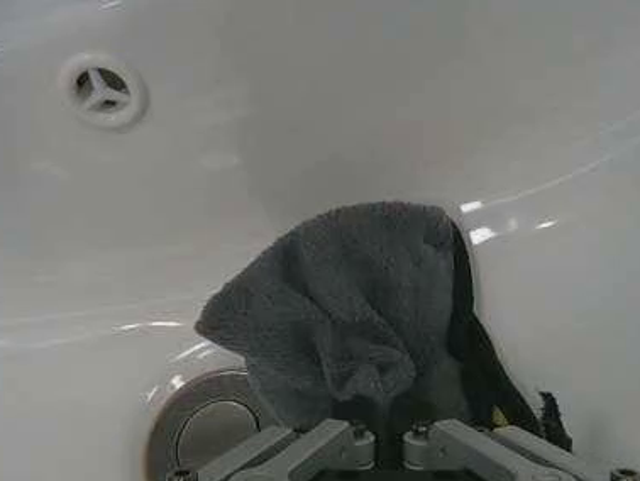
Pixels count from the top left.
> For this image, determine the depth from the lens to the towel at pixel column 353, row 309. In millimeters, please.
207 millimeters
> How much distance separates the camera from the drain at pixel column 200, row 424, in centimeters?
26.9 centimeters
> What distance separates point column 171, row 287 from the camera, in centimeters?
28.7 centimeters
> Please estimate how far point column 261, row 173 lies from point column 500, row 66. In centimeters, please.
9.6 centimeters
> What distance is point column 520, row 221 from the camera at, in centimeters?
25.3 centimeters
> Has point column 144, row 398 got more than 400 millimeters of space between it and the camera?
No
